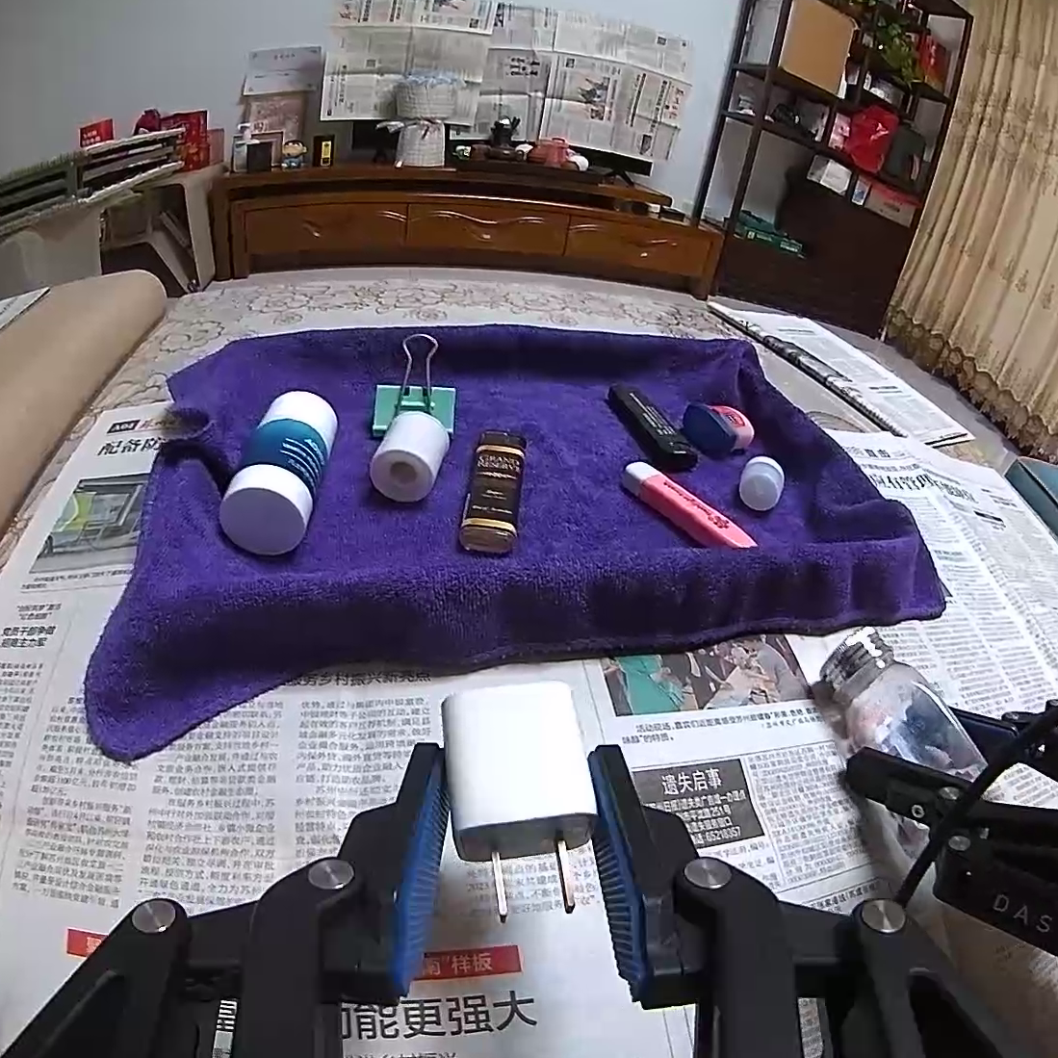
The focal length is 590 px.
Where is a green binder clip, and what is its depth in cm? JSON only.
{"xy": [388, 393], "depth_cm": 28.1}
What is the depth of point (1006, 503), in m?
0.388
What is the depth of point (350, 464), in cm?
26.7
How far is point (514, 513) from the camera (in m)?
0.241
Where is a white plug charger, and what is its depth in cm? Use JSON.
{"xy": [516, 766], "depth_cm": 10.4}
